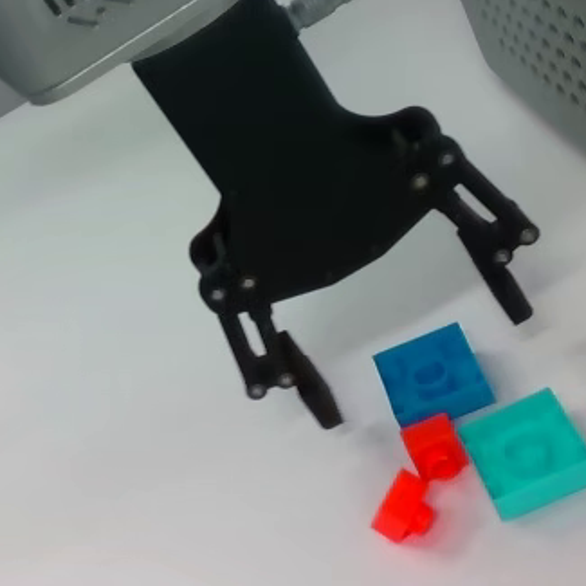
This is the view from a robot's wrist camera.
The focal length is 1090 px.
If I drag the red block near x=437, y=451 straight away from the teal block near x=529, y=451, which way does it move in the image, right or left? Left.
Suppose this picture is shown in a mirrored, selfie-style preview. Does the red block near x=437, y=451 appear on the right or left side of the teal block near x=529, y=451? Right.
Placing a thin print of this photo face up on a lightbox and looking down, which side would the blue block near x=433, y=377 appear on: right or left? Right.
